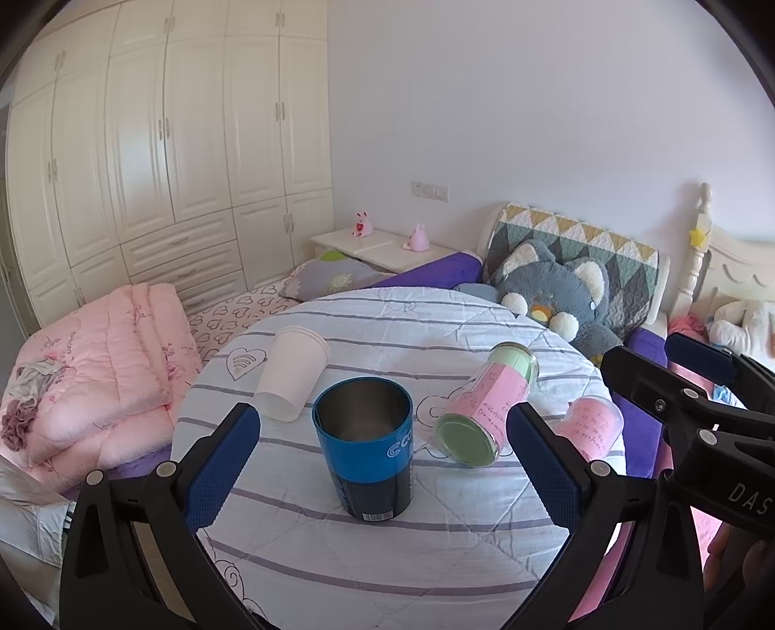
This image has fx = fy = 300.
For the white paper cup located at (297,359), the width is 6 centimeters.
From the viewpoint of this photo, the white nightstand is 156 centimeters away.
